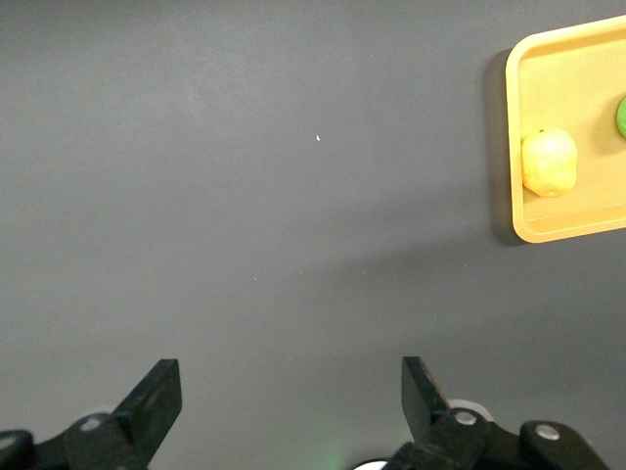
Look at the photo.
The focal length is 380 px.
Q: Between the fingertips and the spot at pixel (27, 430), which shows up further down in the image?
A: The spot at pixel (27, 430).
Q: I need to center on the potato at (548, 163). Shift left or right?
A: Right.
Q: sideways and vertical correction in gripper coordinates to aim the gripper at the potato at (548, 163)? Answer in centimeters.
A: Right by 29.6 centimeters and up by 12.9 centimeters.
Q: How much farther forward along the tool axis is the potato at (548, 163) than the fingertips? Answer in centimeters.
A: 31.3 centimeters.
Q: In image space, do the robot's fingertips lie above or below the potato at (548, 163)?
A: Below.
